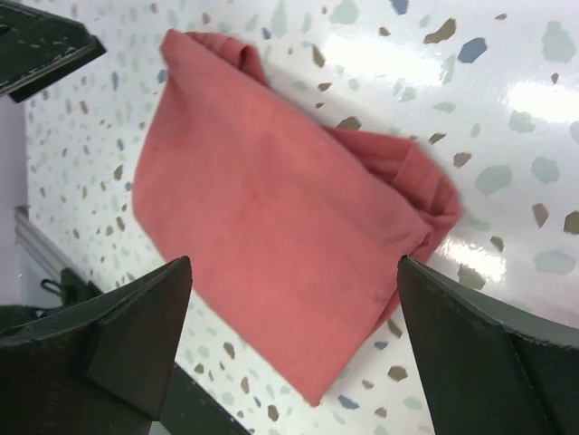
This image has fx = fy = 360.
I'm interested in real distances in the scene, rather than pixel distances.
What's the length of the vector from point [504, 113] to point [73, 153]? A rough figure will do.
53 centimetres
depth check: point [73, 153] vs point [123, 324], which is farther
point [73, 153]
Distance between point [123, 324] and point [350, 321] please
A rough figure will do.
18 centimetres
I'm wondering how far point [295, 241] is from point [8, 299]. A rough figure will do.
75 centimetres
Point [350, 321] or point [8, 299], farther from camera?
point [8, 299]
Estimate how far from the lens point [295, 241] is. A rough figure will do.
26 centimetres
